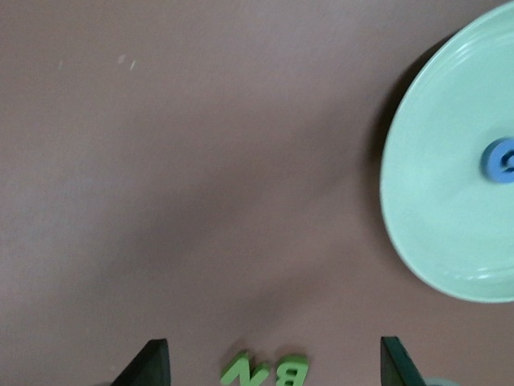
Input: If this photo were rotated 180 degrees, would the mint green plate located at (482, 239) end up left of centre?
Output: yes
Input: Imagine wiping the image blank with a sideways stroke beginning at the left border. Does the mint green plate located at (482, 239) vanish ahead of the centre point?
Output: no
